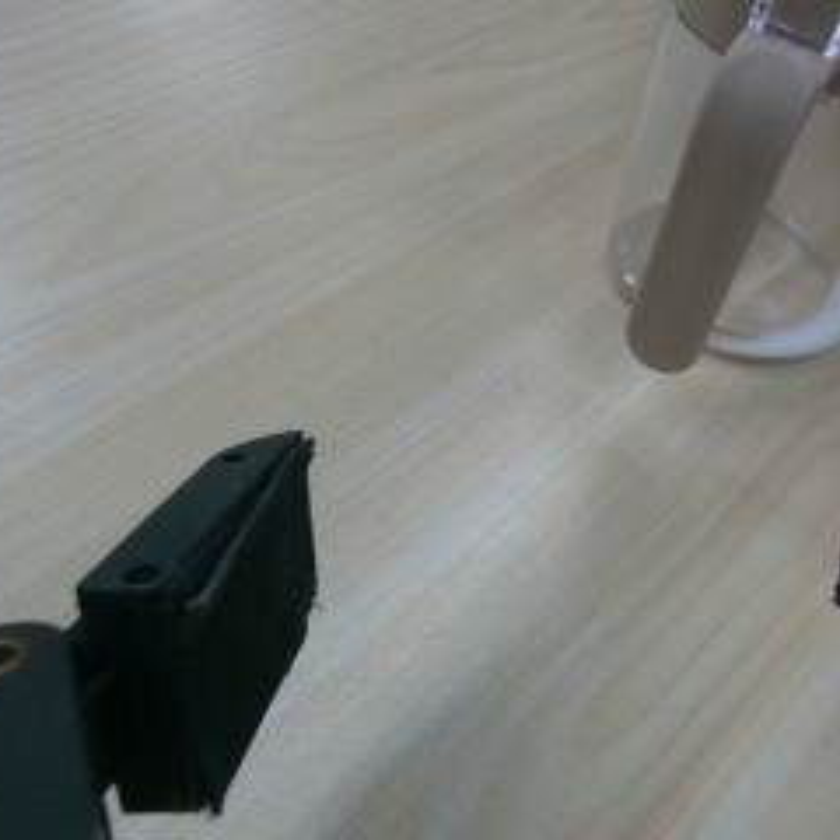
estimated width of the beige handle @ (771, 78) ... 1.7 centimeters
